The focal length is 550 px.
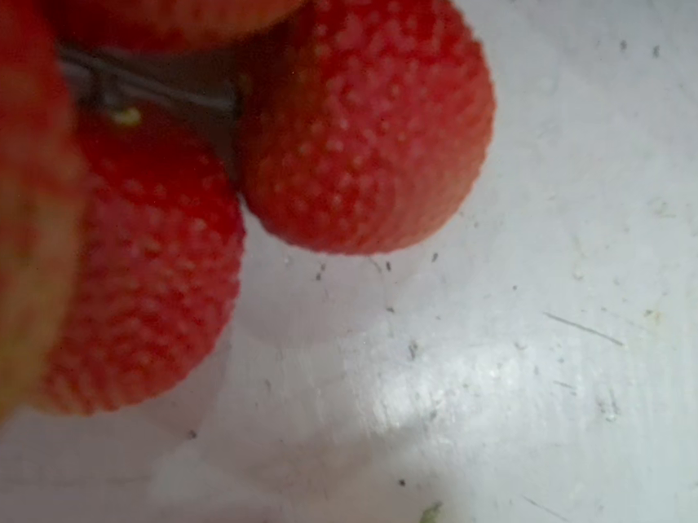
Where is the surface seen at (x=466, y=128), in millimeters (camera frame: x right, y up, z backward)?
(15, 15, -72)

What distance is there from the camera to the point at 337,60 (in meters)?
0.065

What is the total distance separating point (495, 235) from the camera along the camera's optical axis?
10.9cm

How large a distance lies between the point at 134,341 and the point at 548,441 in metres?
0.091

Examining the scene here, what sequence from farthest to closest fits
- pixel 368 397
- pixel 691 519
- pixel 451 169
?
pixel 691 519 → pixel 368 397 → pixel 451 169

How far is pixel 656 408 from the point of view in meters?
0.123

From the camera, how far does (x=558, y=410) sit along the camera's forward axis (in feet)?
0.380

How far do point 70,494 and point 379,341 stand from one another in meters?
0.061

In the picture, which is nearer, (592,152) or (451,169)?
(451,169)

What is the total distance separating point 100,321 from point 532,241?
83mm

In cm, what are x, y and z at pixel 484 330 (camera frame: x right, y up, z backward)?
(2.7, -1.4, -11.0)

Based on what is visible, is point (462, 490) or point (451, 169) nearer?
point (451, 169)

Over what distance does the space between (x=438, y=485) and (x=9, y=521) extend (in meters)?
0.079

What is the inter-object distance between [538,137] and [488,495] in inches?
2.74

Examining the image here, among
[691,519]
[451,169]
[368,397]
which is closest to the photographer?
[451,169]

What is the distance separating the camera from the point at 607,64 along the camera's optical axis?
0.112 metres

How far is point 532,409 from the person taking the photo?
11.4cm

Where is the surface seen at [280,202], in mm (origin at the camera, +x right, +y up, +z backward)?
(-9, 7, -69)

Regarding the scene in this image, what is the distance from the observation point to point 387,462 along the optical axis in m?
0.107

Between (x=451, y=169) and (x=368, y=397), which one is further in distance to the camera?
(x=368, y=397)

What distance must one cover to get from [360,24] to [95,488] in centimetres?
8.2

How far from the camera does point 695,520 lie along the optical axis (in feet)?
0.421

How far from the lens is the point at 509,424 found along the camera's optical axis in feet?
0.371
